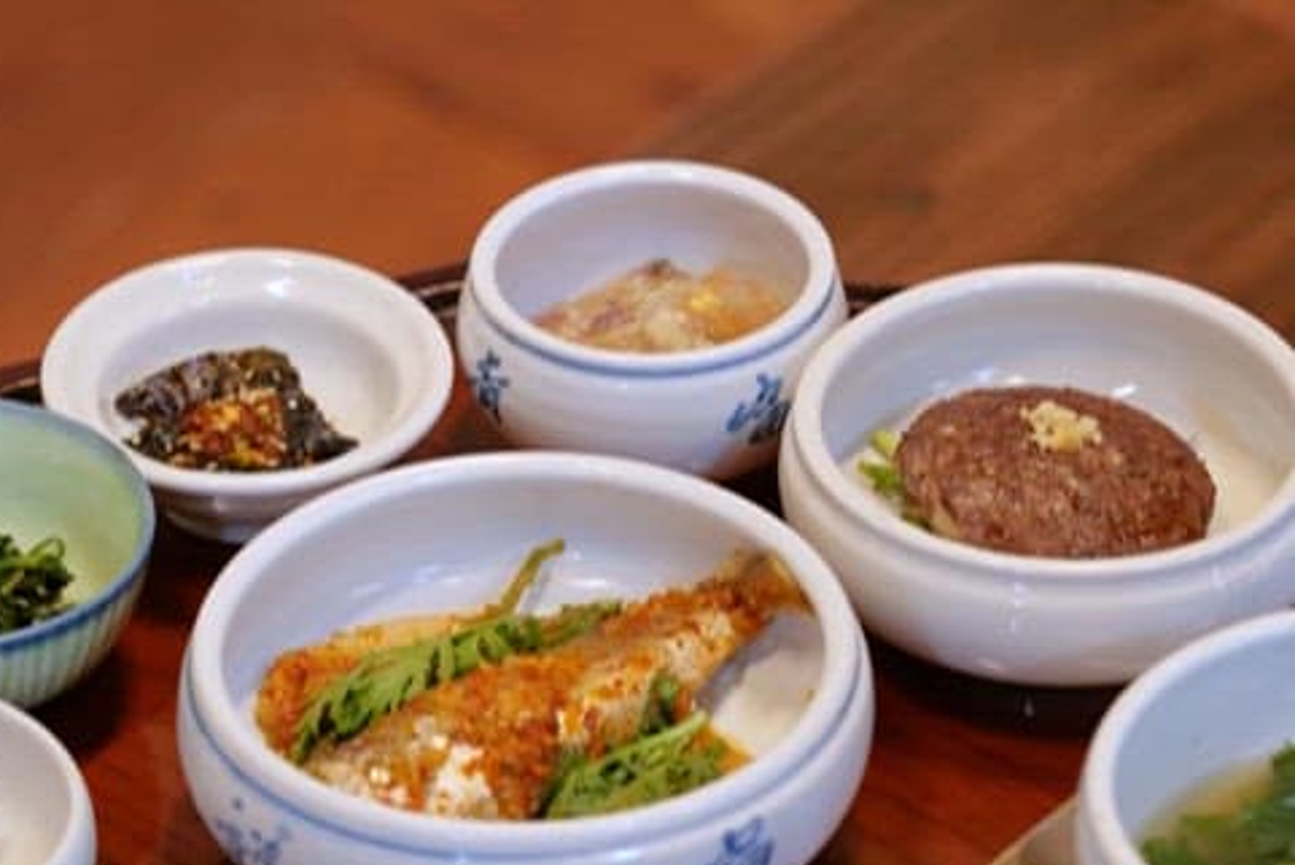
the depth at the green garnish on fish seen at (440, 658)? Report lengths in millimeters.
951 millimeters

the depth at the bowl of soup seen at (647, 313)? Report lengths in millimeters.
1064 millimeters

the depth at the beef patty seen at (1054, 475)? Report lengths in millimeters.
991 millimeters

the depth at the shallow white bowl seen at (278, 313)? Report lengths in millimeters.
1108 millimeters

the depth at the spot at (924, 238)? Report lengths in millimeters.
1269 millimeters

